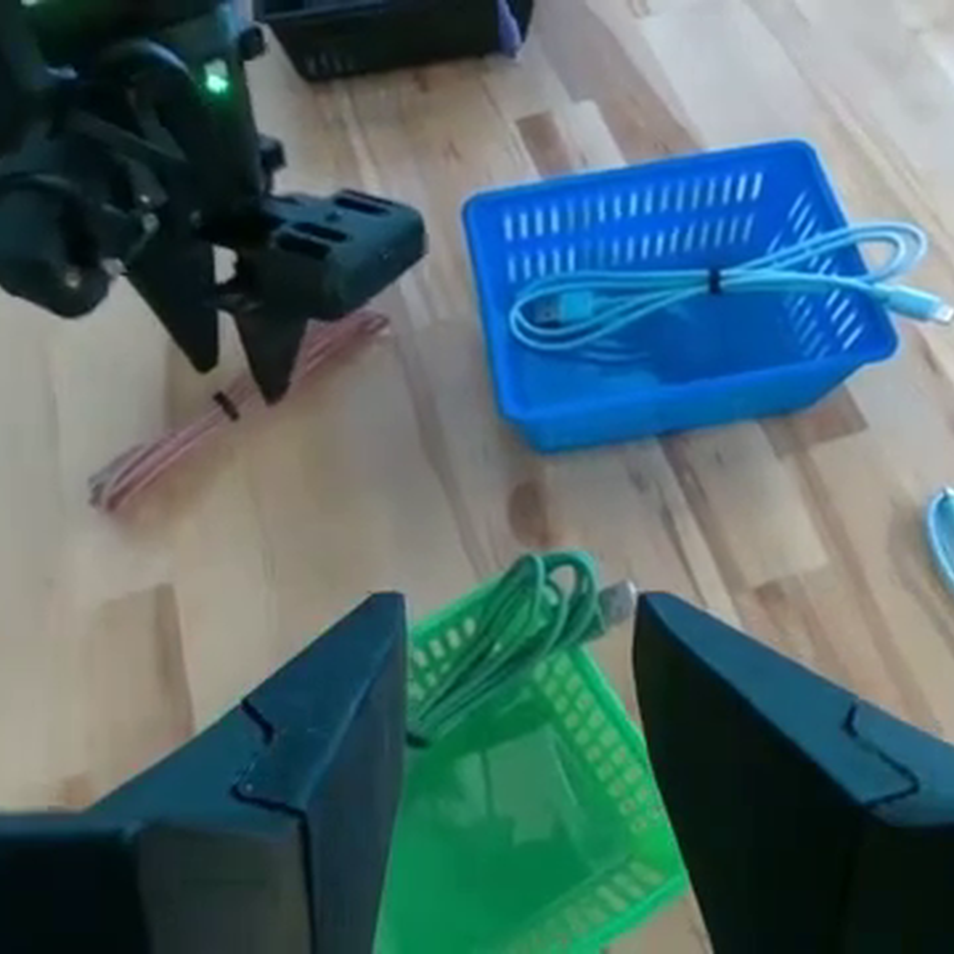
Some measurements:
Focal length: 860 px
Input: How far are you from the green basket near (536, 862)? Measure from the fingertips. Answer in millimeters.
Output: 241 mm.
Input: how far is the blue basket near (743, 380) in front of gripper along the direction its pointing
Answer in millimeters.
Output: 224 mm.
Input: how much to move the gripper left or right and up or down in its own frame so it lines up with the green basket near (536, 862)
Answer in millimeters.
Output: Right by 21 mm; down by 187 mm.
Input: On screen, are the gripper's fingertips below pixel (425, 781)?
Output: No.
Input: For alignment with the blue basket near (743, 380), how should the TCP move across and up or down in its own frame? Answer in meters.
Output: Right by 0.100 m; down by 0.024 m.
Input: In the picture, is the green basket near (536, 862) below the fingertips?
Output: Yes.
